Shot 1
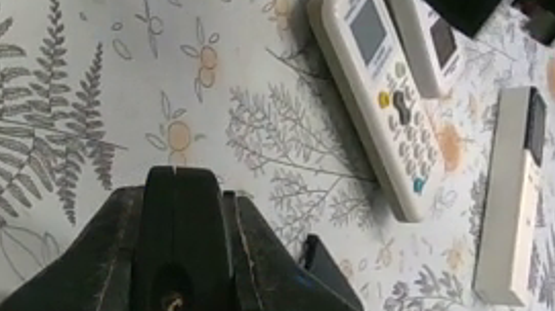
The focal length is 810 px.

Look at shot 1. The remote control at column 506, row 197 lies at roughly 20.7 in from the camera.
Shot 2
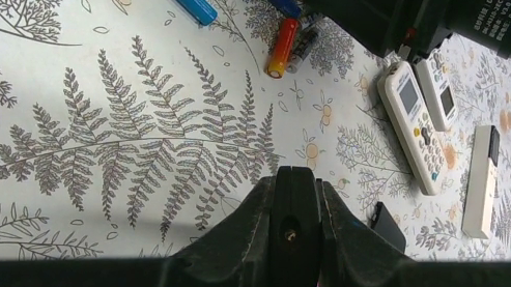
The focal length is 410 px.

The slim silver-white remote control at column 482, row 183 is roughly 1.5 in across.
